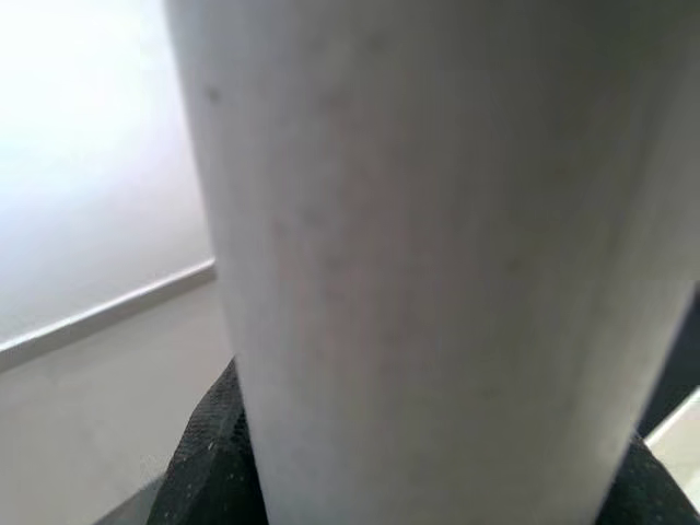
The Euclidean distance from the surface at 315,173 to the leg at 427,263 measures 1.5 centimetres.
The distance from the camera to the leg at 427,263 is 4.7 centimetres.
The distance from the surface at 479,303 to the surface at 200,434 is 4.4 centimetres.
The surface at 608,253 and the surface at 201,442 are 5.7 centimetres apart.
